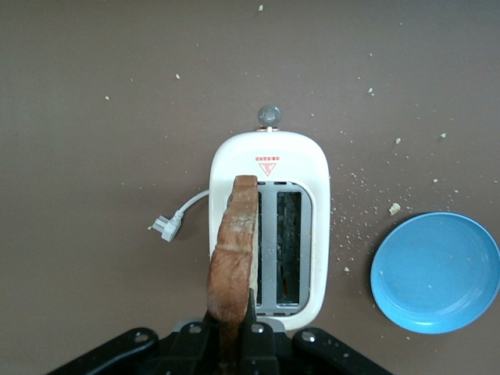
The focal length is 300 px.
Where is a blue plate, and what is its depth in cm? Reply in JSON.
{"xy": [434, 272], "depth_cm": 48.0}
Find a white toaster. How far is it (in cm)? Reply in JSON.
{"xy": [312, 168], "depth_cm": 30.9}
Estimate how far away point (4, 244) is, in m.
0.502
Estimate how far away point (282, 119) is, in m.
0.458
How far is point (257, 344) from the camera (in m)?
0.104
